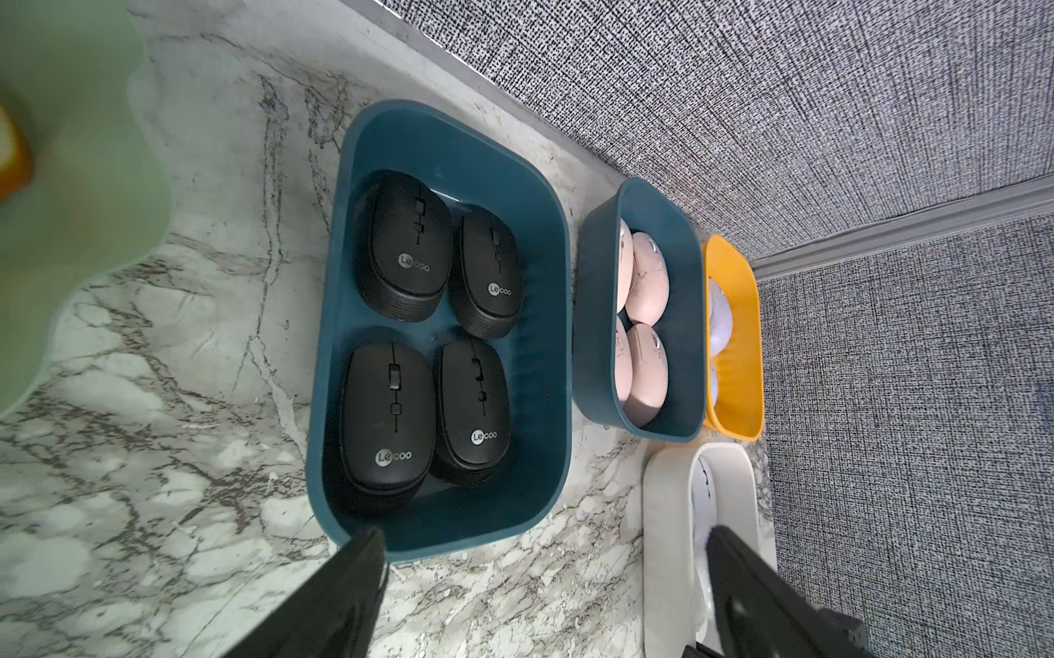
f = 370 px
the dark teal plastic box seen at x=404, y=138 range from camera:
9 in
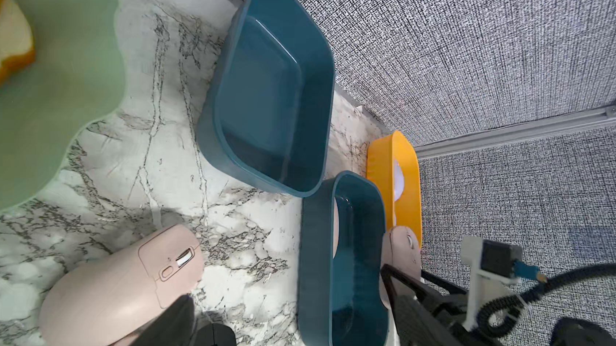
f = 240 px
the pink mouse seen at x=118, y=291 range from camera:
7 in
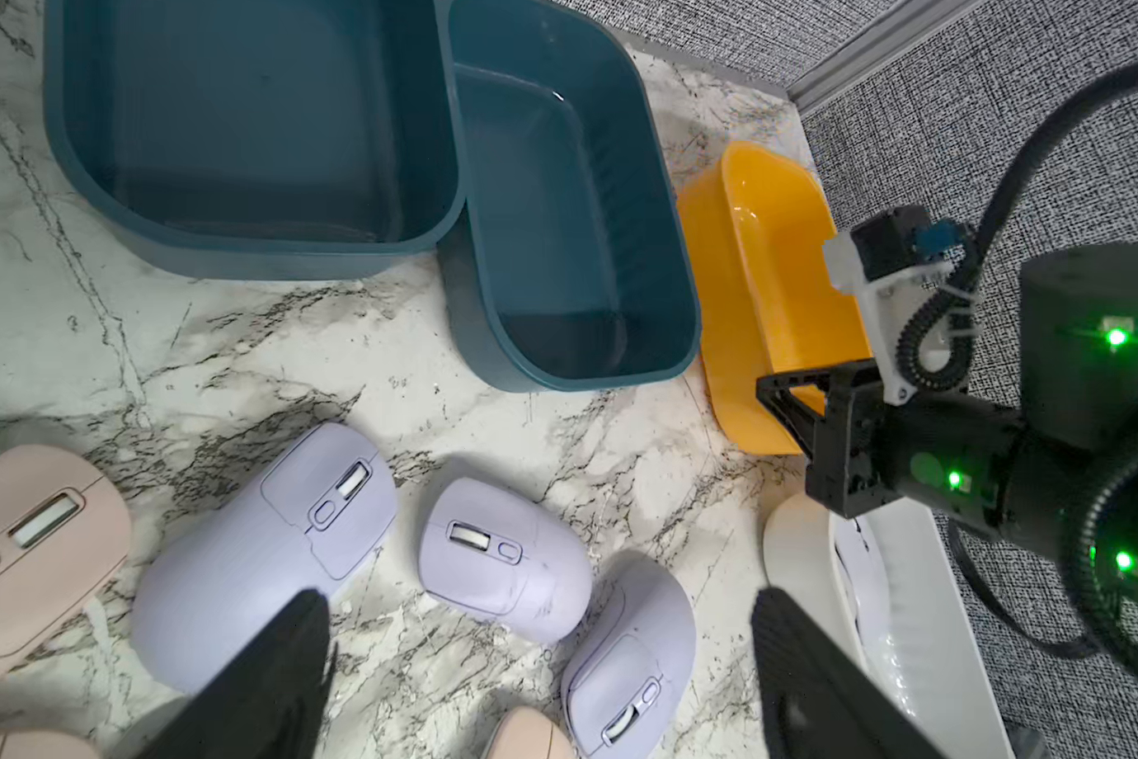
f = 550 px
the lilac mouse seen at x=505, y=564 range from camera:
11 in
